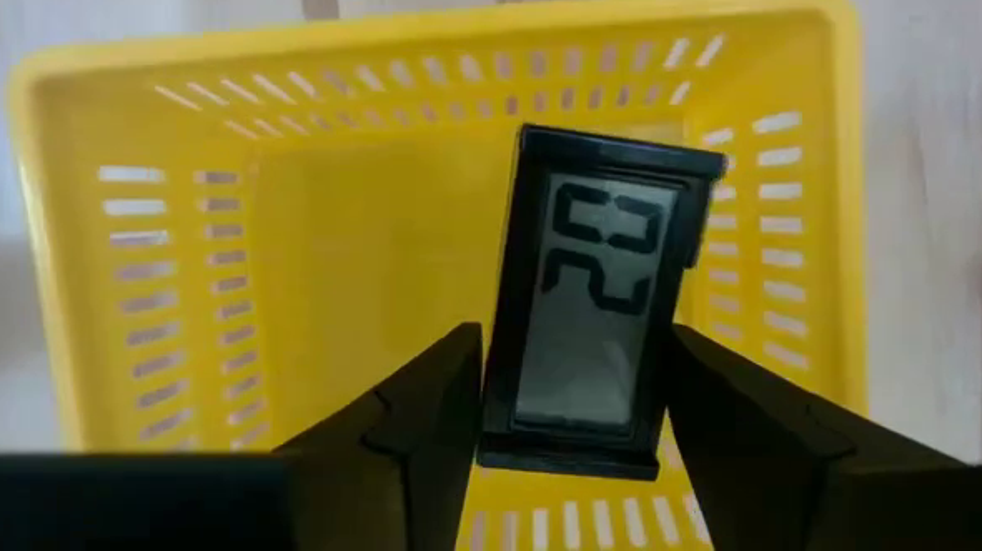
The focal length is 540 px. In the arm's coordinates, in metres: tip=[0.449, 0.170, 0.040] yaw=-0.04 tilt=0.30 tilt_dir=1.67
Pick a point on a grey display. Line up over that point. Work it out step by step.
Grey display: at (606, 215)
Going straight down, the gripper lands at: (576, 347)
Gap right in the image: about 0.004 m
Gap up in the image: about 0.026 m
Image right, in the arm's axes = (cos(yaw), sin(yaw)) = (cos(-0.04), sin(-0.04)) = (0.999, -0.040)
Image up, in the arm's axes = (-sin(yaw), cos(yaw)) = (0.040, 0.999)
Move = gap right * image right + gap up * image up = 0.004 * (0.999, -0.040) + 0.026 * (0.040, 0.999) = (0.005, 0.026) m
Goal = tip + move = (0.449, 0.170) + (0.005, 0.026) = (0.454, 0.196) m
Length of the move = sqrt(0.005^2 + 0.026^2) = 0.026 m
Lined up already (within 0.02 m)? 0.026 >= 0.02, so no
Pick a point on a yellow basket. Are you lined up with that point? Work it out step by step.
Yellow basket: at (268, 167)
Going straight down, the gripper lands at: (576, 347)
Gap right in the image: about -0.085 m
Gap up in the image: about 0.041 m
Image right, in the arm's axes = (cos(yaw), sin(yaw)) = (cos(-0.04), sin(-0.04)) = (0.999, -0.040)
Image up, in the arm's axes = (-sin(yaw), cos(yaw)) = (0.040, 0.999)
Move = gap right * image right + gap up * image up = -0.085 * (0.999, -0.040) + 0.041 * (0.040, 0.999) = (-0.083, 0.044) m
Goal = tip + move = (0.449, 0.170) + (-0.083, 0.044) = (0.366, 0.214) m
Length of the move = sqrt((-0.083)^2 + 0.044^2) = 0.094 m
Lined up (within 0.02 m)? 0.094 >= 0.02, so no
